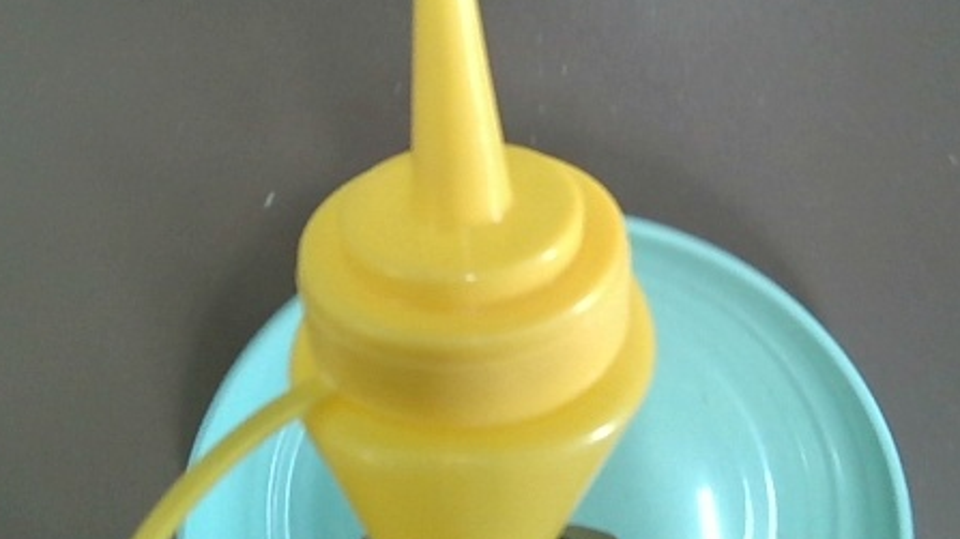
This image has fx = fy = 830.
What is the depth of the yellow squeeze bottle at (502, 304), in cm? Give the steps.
Actual span ≈ 4.1 cm
Opposite edges: (316, 400), (627, 240)
Apparent span = √((627 − 316)² + (400 − 240)²) = 350 px
Depth = focal length × actual span / apparent span = 830 × 4.1 / 350 = 9.7 cm
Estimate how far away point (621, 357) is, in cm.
10.2
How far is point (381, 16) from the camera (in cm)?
22.9
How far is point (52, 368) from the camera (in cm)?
24.1
